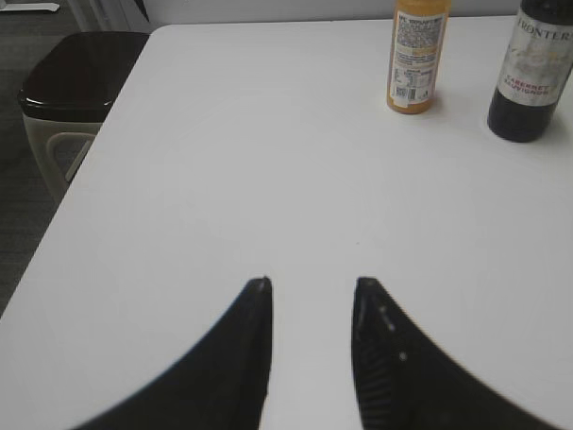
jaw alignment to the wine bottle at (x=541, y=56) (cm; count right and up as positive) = (18.4, 4.1)
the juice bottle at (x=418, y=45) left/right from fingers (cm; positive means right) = 9.7
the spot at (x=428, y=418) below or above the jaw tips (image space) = below
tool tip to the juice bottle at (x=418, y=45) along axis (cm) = 32.3
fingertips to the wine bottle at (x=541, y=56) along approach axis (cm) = 28.2
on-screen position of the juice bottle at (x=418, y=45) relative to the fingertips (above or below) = above
